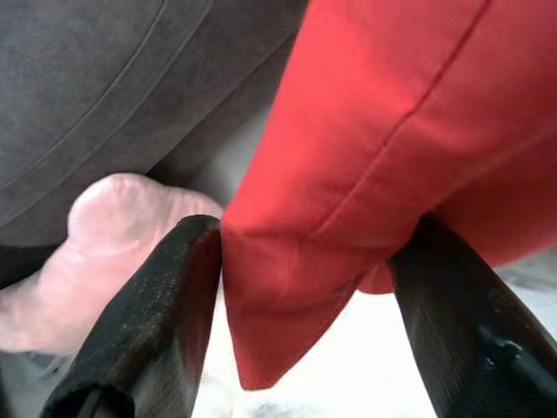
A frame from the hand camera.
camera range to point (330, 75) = 61 millimetres
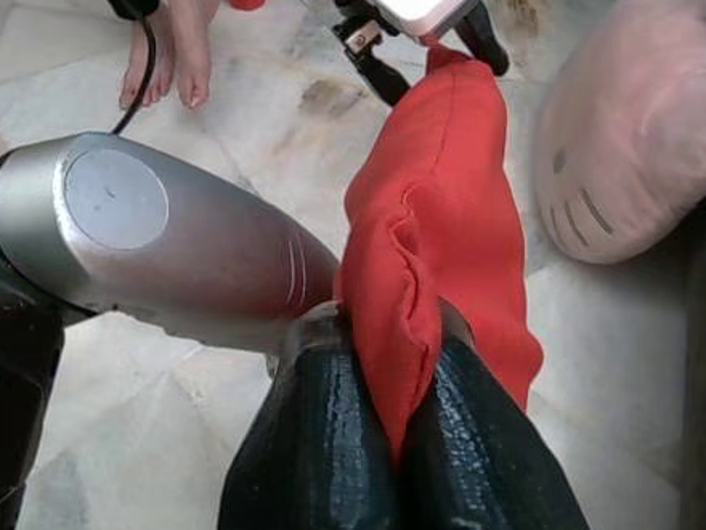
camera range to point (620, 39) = 862 millimetres
